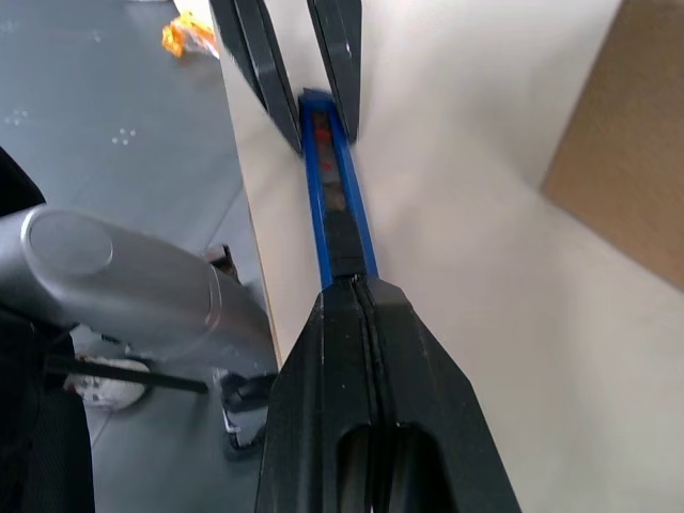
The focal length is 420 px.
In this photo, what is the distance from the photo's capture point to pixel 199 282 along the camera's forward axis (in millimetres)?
381

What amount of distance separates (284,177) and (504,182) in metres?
0.076

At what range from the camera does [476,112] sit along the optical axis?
16.1 cm

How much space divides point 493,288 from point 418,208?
36mm

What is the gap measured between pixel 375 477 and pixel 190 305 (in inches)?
13.21

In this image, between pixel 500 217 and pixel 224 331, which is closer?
pixel 500 217

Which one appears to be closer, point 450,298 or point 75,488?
point 450,298

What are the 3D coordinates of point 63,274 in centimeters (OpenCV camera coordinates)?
(-18.9, 1.4, 29.3)

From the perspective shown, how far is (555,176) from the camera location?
13.0 centimetres

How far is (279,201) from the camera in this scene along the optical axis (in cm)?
14.5

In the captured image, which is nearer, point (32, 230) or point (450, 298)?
point (450, 298)

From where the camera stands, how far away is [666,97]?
0.092m

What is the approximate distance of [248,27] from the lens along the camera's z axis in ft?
0.422

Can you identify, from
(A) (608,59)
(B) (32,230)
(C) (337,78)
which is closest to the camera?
(A) (608,59)

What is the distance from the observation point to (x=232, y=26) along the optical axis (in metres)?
0.130

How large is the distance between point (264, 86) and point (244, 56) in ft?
0.036

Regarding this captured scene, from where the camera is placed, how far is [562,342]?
114mm

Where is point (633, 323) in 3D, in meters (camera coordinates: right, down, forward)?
(0.083, 0.019, 0.115)

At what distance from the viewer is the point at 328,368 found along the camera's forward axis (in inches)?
2.46

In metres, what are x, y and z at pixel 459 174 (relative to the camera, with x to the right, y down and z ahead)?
(0.044, -0.028, 0.147)

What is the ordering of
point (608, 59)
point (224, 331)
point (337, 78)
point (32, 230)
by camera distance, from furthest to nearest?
point (224, 331) → point (32, 230) → point (337, 78) → point (608, 59)
